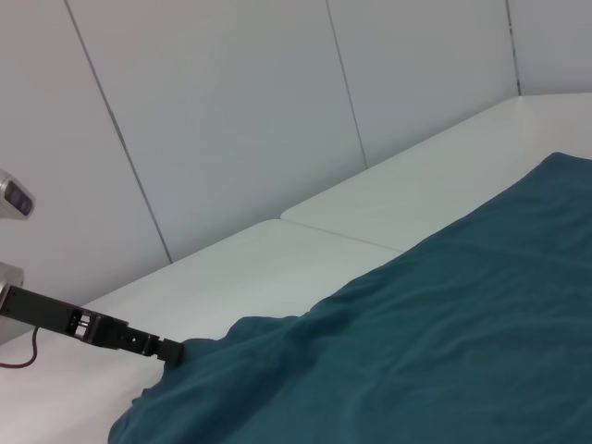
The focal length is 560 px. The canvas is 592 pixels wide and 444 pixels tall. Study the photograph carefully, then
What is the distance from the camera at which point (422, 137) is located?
108.0 cm

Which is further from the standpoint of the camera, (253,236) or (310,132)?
(310,132)

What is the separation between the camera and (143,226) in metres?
0.824

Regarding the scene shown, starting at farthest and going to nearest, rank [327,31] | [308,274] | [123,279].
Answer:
[327,31] → [123,279] → [308,274]

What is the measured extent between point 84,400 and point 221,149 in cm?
45.1

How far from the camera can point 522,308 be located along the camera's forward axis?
0.457m

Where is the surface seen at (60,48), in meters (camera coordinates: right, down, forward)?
(-0.309, -0.226, 0.727)

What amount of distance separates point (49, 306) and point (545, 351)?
0.375m

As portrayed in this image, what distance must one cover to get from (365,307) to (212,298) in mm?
216

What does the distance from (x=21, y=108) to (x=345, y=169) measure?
52.1 cm

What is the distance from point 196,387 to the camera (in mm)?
452

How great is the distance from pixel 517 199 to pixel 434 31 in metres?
0.513

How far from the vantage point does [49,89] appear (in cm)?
72.8

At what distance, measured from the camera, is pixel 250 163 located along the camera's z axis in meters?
0.898

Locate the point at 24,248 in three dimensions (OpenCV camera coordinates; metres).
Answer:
(-0.365, 0.031, 0.747)

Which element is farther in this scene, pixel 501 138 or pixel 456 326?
pixel 501 138

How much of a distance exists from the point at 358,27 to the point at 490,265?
22.77 inches

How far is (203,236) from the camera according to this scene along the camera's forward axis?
87.6 cm

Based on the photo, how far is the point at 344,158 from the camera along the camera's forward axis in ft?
3.268

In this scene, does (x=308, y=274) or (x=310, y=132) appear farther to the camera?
(x=310, y=132)

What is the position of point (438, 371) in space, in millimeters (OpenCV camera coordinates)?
(100, 107, 411)

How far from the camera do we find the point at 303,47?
91.7 centimetres

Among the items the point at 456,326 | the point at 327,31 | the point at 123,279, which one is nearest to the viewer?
the point at 456,326
